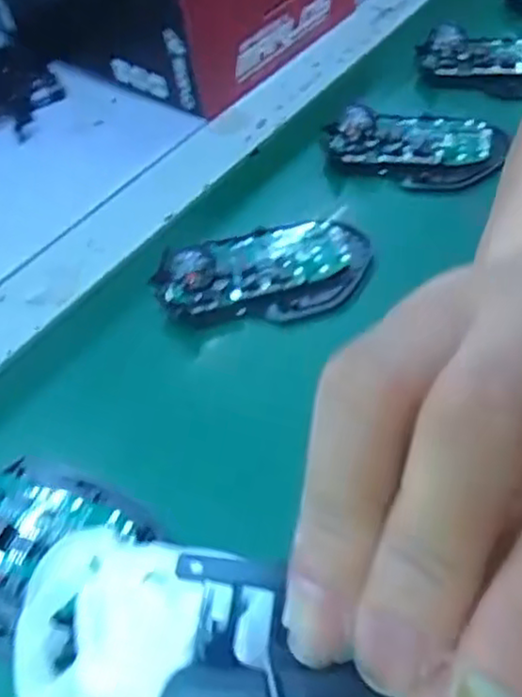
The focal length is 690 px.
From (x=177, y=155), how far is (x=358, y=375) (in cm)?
41.2

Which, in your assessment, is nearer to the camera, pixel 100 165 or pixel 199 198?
pixel 199 198

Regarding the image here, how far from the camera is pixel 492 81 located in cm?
46.6

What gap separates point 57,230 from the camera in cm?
46.9

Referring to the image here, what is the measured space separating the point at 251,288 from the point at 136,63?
245 mm

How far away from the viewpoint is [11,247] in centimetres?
46.2

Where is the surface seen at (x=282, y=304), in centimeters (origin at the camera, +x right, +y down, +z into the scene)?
(1.2, -2.4, 37.0)

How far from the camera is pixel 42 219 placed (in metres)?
0.477

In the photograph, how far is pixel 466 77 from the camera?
1.555 feet

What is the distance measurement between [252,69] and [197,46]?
0.183 feet

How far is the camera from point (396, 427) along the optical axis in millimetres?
108

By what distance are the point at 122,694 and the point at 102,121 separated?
47.3 cm

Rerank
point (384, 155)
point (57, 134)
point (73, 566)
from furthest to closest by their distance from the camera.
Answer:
point (57, 134) > point (384, 155) > point (73, 566)

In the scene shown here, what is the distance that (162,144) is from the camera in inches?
19.87

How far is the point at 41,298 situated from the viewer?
0.410 metres

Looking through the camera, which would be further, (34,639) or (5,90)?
(5,90)

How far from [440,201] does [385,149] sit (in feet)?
0.169

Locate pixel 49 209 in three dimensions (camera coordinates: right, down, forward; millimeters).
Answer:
(-140, -93, 483)

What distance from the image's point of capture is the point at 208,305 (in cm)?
37.4

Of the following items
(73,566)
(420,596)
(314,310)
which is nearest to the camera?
(420,596)

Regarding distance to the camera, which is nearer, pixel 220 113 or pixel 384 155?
pixel 384 155

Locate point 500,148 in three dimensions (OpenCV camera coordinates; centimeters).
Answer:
(14.9, -12.4, 41.6)

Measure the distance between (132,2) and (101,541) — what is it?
1.432ft
